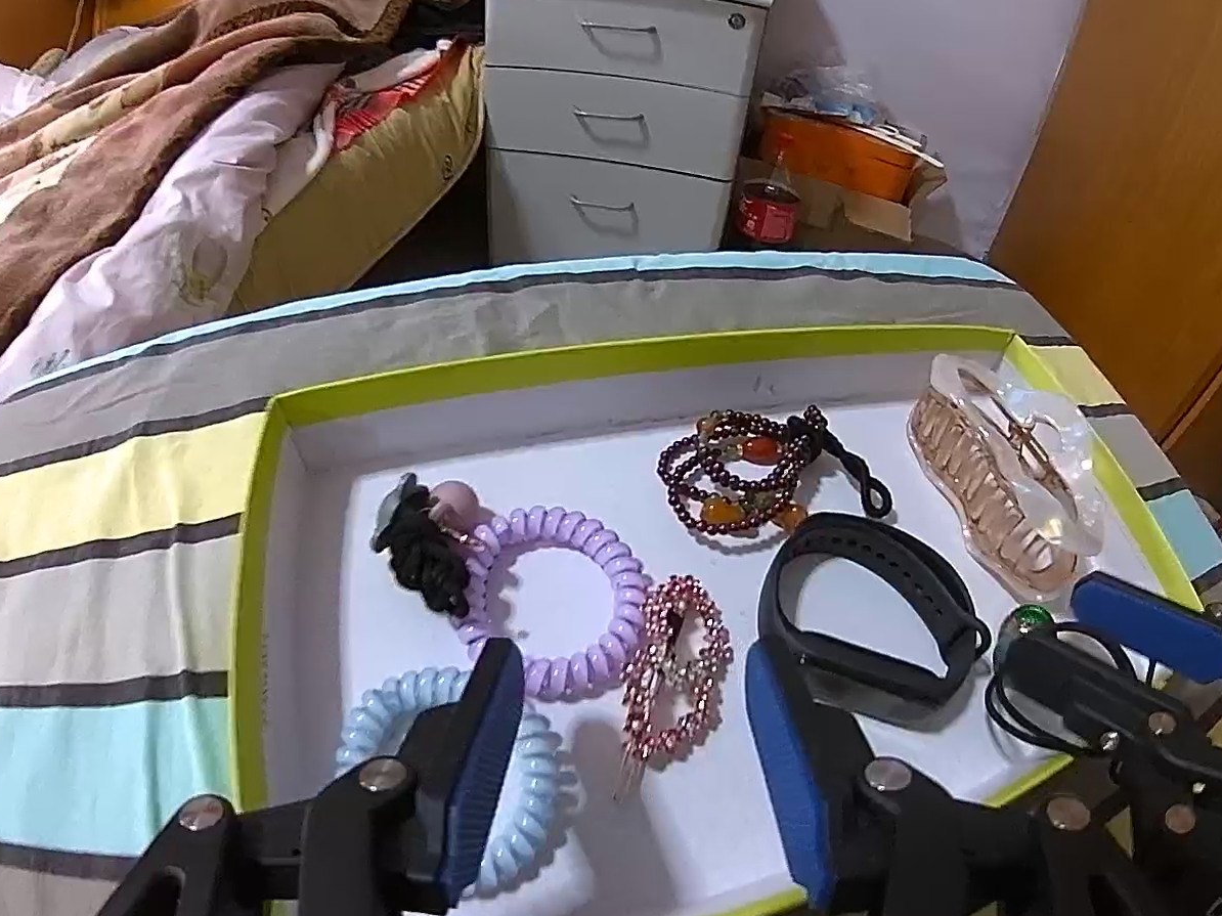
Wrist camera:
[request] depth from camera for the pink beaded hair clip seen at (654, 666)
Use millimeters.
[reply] 152
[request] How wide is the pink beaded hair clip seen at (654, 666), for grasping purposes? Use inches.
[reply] 1.0
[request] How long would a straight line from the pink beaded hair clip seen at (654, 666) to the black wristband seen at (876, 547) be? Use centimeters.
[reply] 7.3
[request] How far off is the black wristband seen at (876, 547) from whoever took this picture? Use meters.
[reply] 0.172
